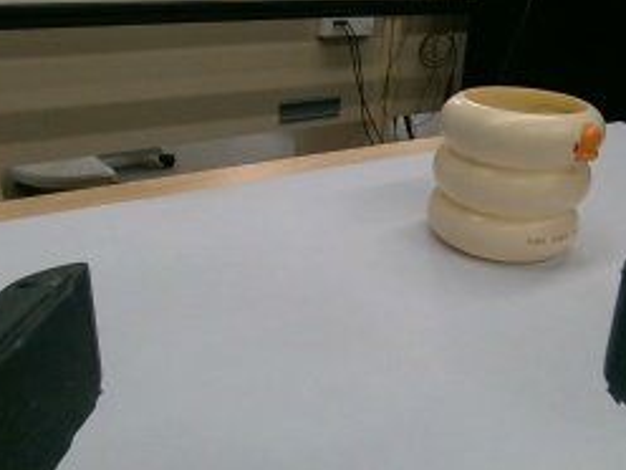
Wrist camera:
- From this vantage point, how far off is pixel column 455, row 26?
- 1772 mm.
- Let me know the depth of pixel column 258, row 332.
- 293 mm.
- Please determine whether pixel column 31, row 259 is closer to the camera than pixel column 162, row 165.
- Yes.
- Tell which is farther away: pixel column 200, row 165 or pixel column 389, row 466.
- Pixel column 200, row 165.
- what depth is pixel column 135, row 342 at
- 281 mm.
